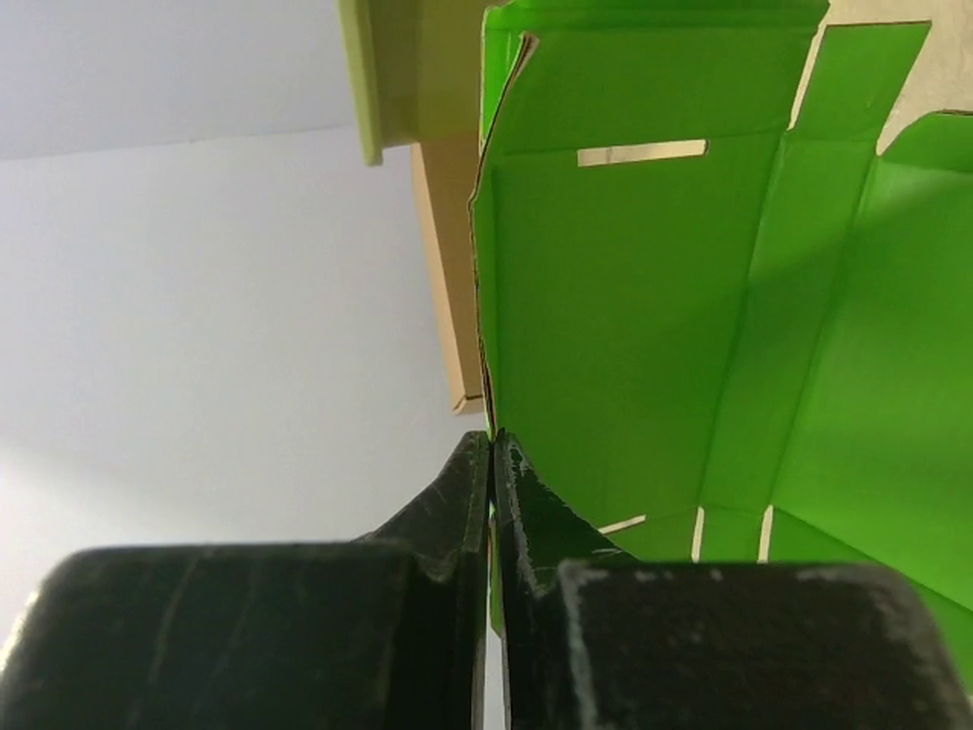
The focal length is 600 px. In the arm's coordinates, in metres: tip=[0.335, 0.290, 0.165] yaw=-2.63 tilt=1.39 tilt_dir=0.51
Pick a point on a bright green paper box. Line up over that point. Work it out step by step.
Bright green paper box: pixel (727, 327)
Going straight down, the gripper lands at: (871, 388)
Offset right in the image: about -0.023 m
Offset up in the image: about 0.006 m
Image right, in the arm's axes = (cos(yaw), sin(yaw)) = (cos(-2.63), sin(-2.63)) = (-0.872, -0.490)
Image up, in the arm's axes = (-sin(yaw), cos(yaw)) = (0.490, -0.872)
Move = offset right * image right + offset up * image up = -0.023 * (-0.872, -0.490) + 0.006 * (0.490, -0.872) = (0.023, 0.006) m
Target = tip + move = (0.335, 0.290) + (0.023, 0.006) = (0.358, 0.296) m
Distance to move = sqrt(0.023^2 + 0.006^2) = 0.024 m
Lined up already (within 0.02 m)? 0.024 >= 0.02, so no
